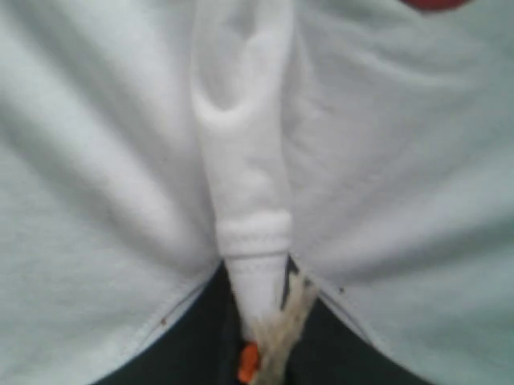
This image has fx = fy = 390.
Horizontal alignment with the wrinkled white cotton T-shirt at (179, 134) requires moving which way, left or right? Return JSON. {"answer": "left"}
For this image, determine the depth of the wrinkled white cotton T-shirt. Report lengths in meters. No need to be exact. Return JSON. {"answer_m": 0.11}
